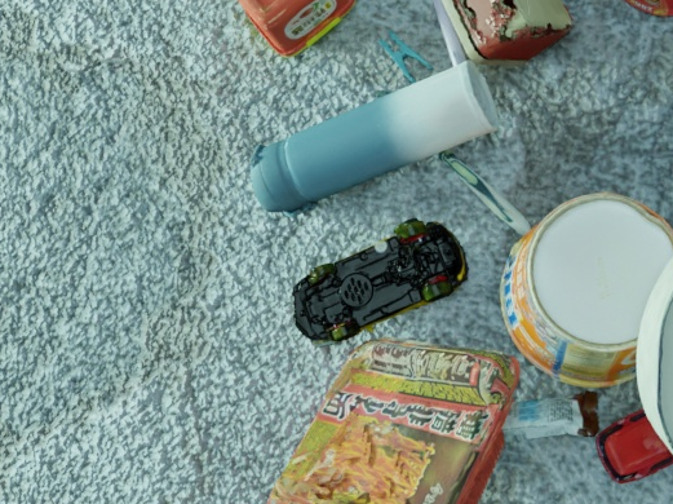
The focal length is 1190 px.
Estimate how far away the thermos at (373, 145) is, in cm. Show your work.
Opposite edges: (252, 190), (489, 92)
Physical span parallel to the image plane ~ 22.0 cm
Span in pixels = sqrt((489 - 252)**2 + (190 - 92)**2) = 256 px
Distance from the camera = focal length * physical span / span in pixels = 1190 * 22.0 / 256 = 102.3 cm
